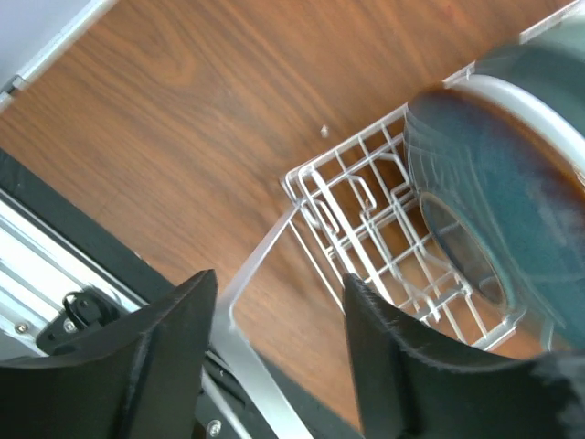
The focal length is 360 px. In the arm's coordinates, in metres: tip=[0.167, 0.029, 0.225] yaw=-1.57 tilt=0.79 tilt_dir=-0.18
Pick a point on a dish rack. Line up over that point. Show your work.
Dish rack: pixel (358, 223)
Where the gripper would land: (246, 232)
Offset right in the picture ≈ 0.119 m
Offset up in the picture ≈ 0.009 m
Picture right, in the arm's axes = (cos(yaw), sin(yaw)) = (cos(-1.57), sin(-1.57)) = (0.001, -1.000)
Picture up, in the arm's axes = (-sin(yaw), cos(yaw)) = (1.000, 0.001)
Move = offset right * picture right + offset up * picture up = 0.119 * (0.001, -1.000) + 0.009 * (1.000, 0.001) = (0.009, -0.119) m
New position = tip + move = (0.167, 0.029) + (0.009, -0.119) = (0.176, -0.090) m
Distance to move = sqrt(0.009^2 + (-0.119)^2) = 0.119 m
Lined up before moving (within 0.02 m)? 0.119 >= 0.02, so no
